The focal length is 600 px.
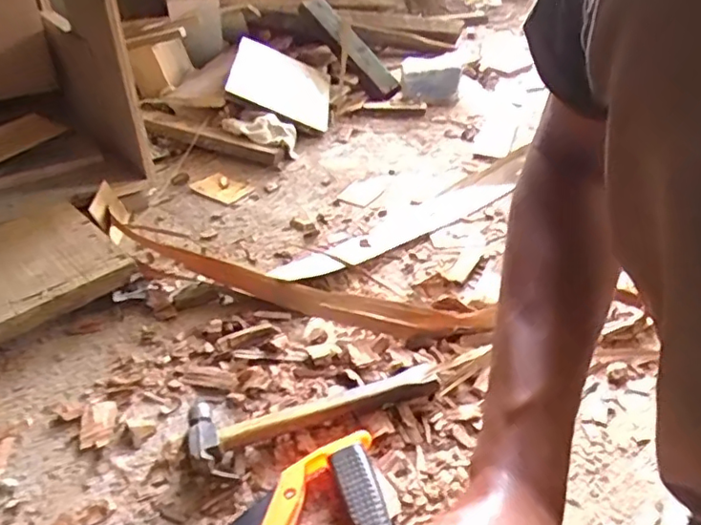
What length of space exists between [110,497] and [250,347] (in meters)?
0.206

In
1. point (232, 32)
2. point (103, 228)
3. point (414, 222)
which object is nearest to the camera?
point (103, 228)

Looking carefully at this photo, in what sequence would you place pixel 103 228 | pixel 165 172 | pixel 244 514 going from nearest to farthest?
1. pixel 244 514
2. pixel 103 228
3. pixel 165 172

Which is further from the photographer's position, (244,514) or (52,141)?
(52,141)

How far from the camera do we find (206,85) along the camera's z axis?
1.192m

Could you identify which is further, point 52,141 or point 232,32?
point 232,32

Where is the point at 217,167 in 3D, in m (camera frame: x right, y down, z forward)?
(-0.230, -0.164, 1.035)

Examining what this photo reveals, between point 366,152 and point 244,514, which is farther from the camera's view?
point 366,152

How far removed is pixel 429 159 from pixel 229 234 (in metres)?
0.413

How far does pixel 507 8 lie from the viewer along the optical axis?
7.013 ft

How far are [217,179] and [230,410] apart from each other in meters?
0.513

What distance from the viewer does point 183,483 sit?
0.533 metres

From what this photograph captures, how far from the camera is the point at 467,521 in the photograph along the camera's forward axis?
0.296 meters

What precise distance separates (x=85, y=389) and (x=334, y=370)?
0.865 feet

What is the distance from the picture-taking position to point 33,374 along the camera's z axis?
0.652m

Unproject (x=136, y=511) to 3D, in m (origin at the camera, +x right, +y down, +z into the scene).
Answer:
(-0.185, 0.215, 0.517)

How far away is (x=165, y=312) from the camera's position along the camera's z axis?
73.2 centimetres

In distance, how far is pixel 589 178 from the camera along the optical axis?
1.310 feet

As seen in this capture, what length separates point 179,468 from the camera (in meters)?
0.551

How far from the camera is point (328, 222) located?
91.0cm

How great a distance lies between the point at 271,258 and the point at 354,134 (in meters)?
0.434

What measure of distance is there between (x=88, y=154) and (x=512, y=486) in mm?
931

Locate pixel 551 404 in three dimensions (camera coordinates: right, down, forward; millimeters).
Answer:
(114, 80, 338)
